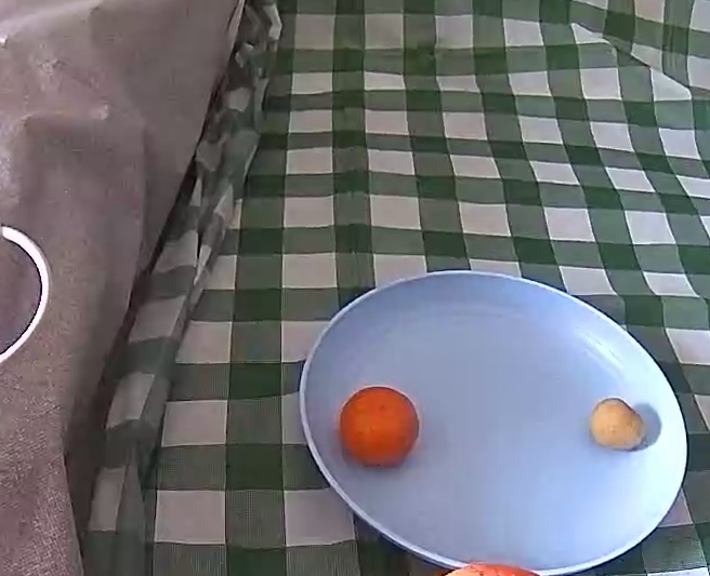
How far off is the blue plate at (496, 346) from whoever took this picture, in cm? 44.9
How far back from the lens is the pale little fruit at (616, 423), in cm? 39.2
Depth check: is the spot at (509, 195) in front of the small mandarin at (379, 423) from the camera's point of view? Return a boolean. false
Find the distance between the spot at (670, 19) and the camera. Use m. 0.681
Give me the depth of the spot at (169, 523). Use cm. 35.5
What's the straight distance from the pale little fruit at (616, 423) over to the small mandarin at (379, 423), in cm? 12.3
